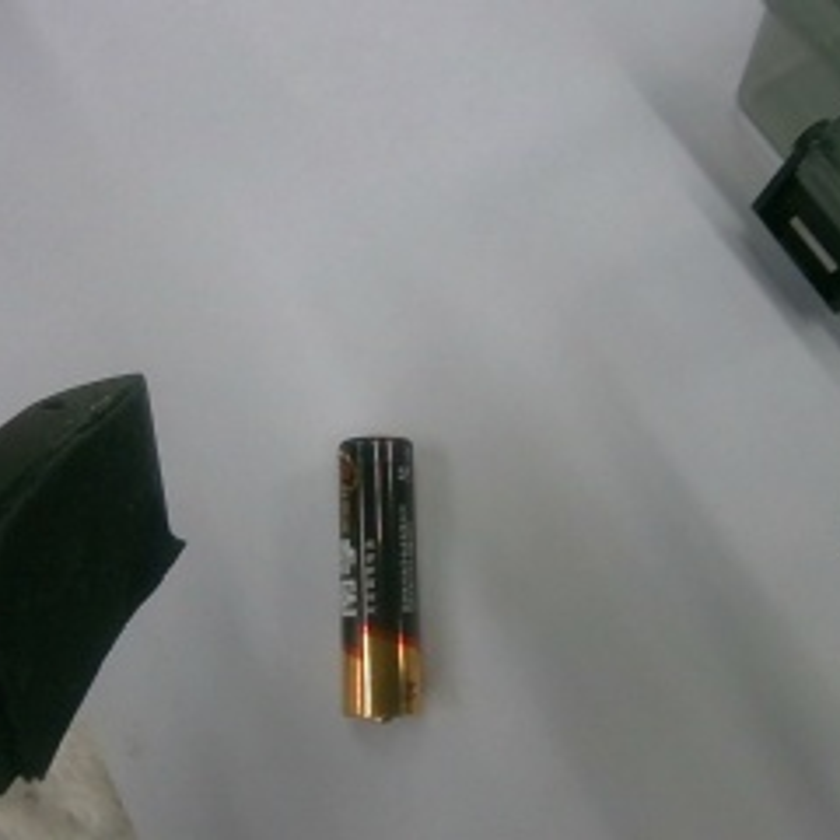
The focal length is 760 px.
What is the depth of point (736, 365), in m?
0.146
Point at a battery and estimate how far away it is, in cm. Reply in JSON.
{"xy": [379, 579], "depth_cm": 13.4}
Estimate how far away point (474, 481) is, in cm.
14.8
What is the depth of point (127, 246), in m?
0.168
